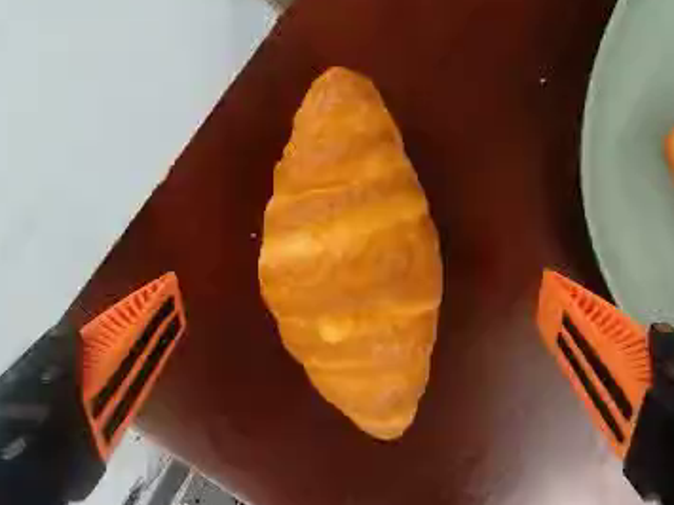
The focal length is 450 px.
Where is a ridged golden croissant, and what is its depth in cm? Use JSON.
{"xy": [348, 266], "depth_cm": 15.1}
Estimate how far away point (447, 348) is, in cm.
20.2
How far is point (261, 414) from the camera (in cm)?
20.4
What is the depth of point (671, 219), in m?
0.190
